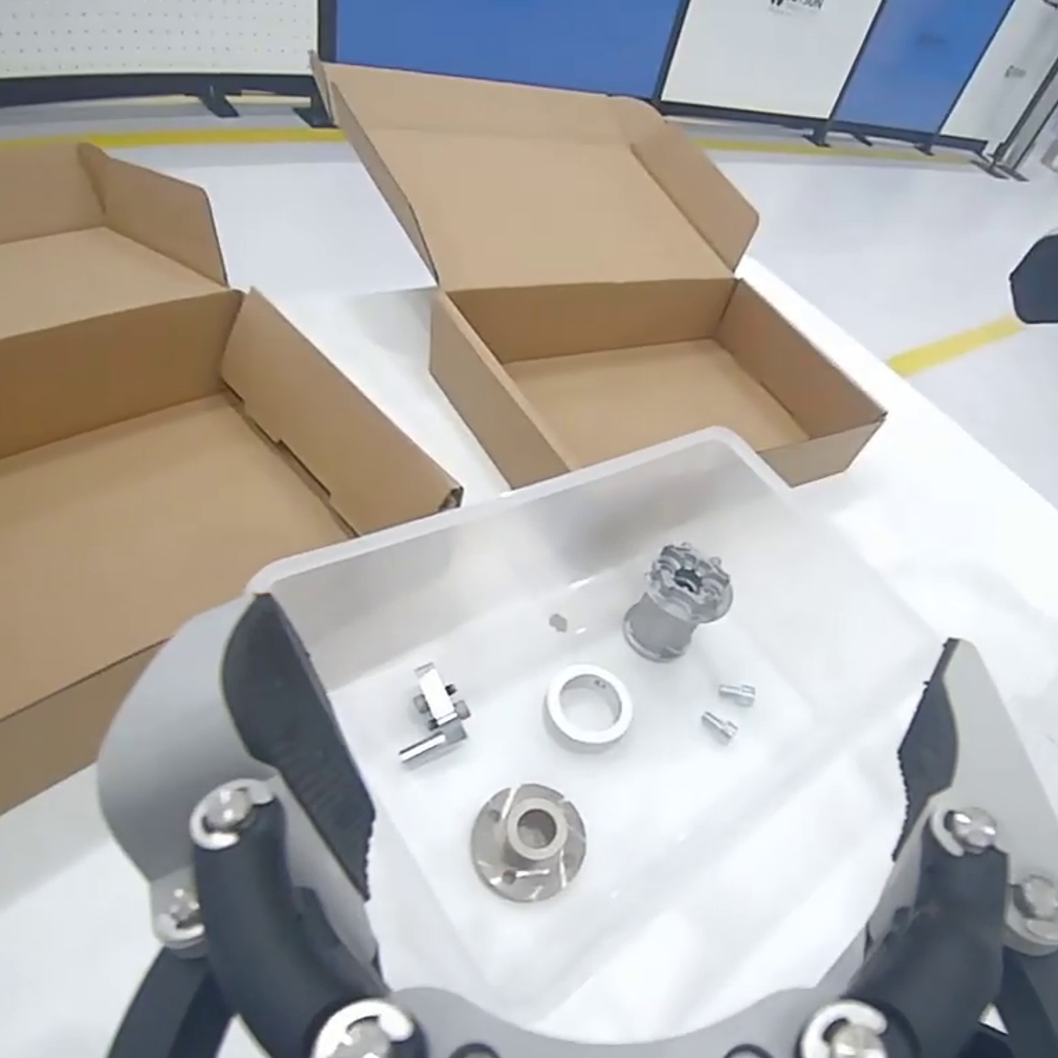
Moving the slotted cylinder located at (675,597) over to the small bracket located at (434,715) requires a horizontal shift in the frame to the left.
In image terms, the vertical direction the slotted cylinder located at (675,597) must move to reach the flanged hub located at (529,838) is down.
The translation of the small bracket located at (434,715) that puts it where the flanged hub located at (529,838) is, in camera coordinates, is 5.0 cm right, 6.1 cm down and 0.9 cm back.
